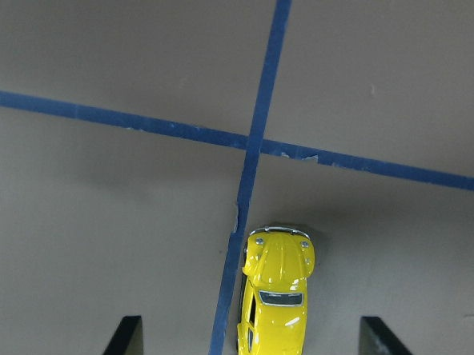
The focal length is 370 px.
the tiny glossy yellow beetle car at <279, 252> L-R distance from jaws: right: 2.5 cm
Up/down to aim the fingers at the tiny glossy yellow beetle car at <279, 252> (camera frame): up
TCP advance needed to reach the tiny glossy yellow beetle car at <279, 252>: 7.4 cm
